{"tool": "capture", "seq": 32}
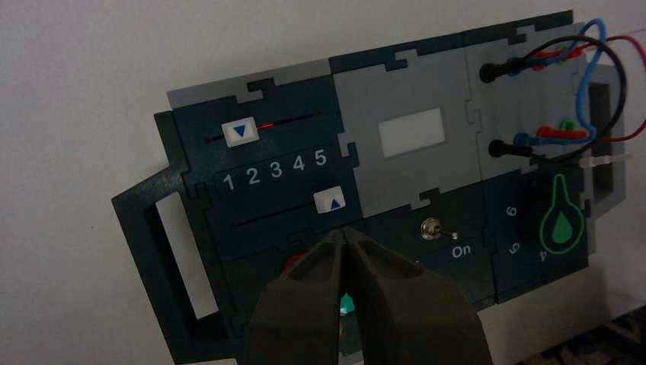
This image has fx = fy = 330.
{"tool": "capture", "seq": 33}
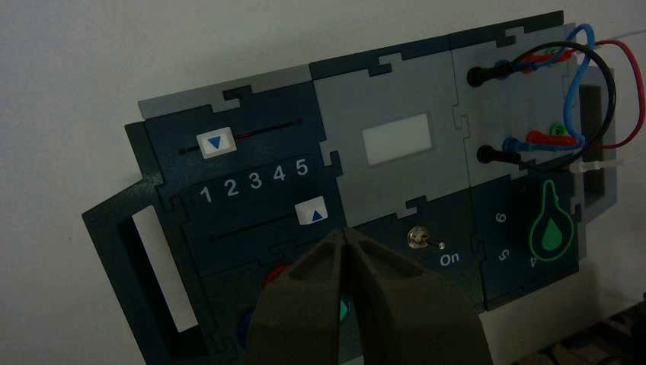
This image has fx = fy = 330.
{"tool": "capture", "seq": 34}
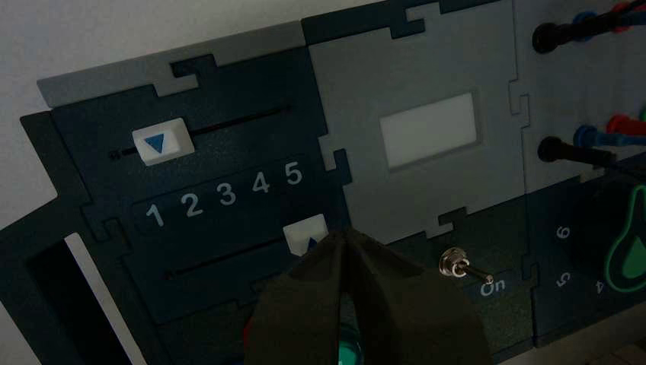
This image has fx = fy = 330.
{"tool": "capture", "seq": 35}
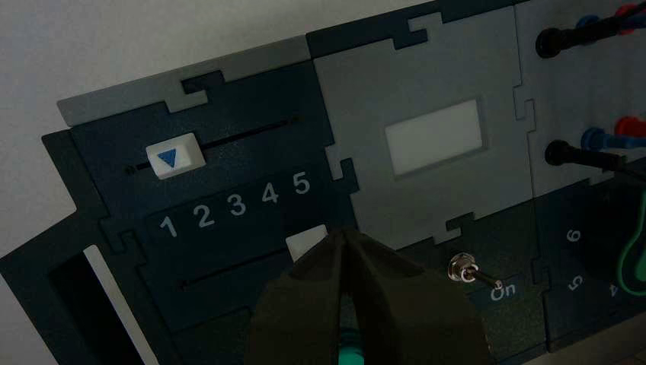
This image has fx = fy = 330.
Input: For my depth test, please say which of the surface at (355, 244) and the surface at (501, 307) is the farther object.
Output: surface at (501, 307)
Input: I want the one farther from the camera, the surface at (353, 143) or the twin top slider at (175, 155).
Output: surface at (353, 143)
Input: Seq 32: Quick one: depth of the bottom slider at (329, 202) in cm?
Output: 20.8
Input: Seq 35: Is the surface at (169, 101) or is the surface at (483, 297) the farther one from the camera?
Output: surface at (483, 297)
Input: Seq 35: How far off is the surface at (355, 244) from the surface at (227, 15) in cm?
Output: 10.1
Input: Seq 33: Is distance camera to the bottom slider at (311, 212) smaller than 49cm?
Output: yes
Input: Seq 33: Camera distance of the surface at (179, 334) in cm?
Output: 22.2
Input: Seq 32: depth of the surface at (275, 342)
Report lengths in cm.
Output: 6.9
